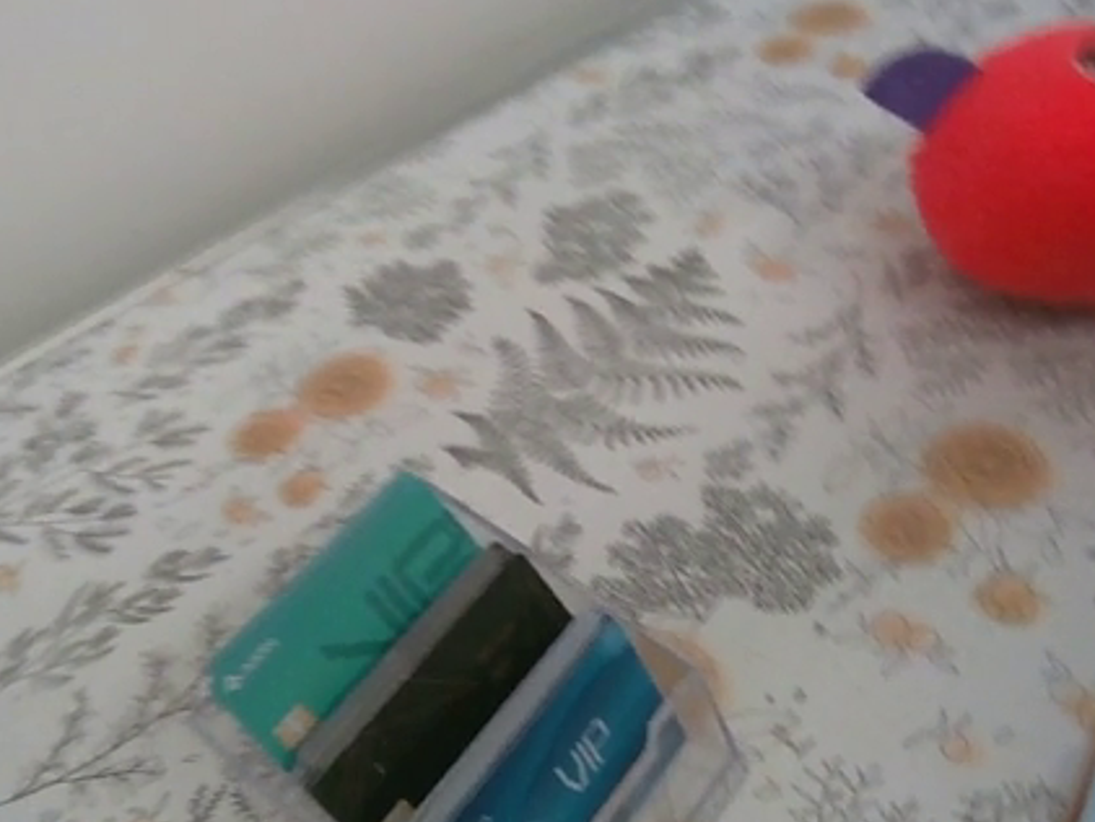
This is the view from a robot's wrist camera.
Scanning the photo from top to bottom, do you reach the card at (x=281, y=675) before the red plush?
No.
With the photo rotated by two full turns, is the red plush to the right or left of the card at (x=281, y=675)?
Right.
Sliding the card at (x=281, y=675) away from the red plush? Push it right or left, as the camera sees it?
Left.
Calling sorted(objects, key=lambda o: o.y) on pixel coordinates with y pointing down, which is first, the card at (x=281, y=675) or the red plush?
The red plush.
